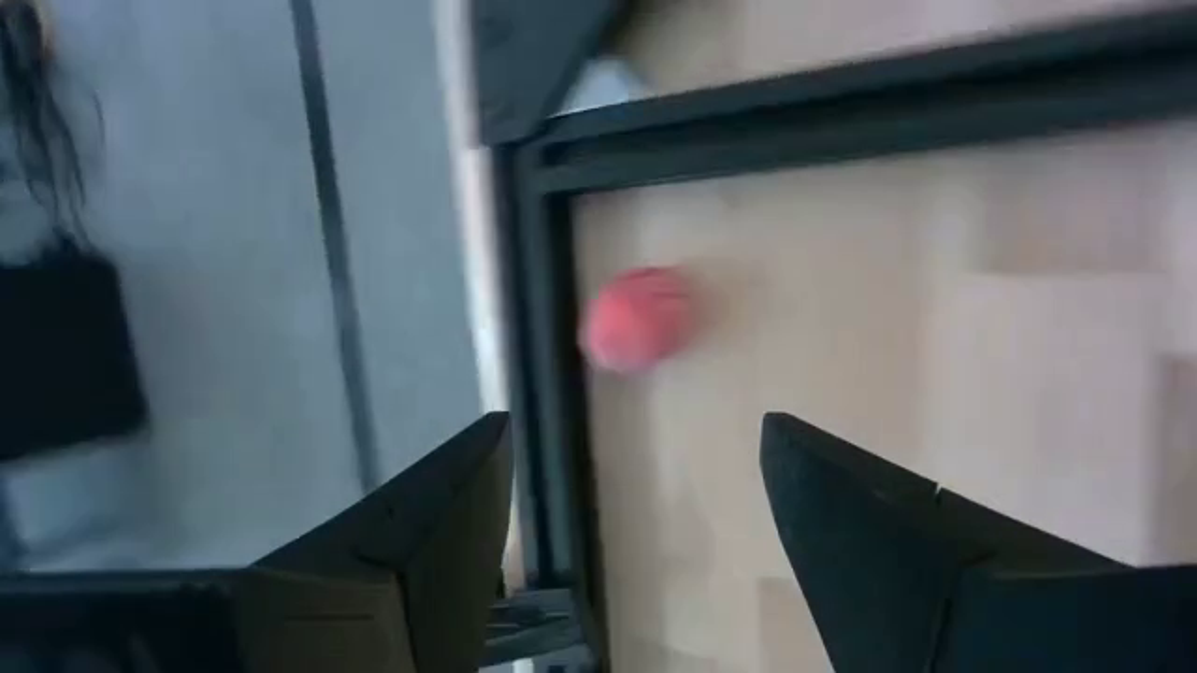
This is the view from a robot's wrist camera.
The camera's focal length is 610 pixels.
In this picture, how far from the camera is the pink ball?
The range from the camera to the pink ball is 16.3 centimeters.

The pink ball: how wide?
The width across the pink ball works out to 3.5 centimeters.

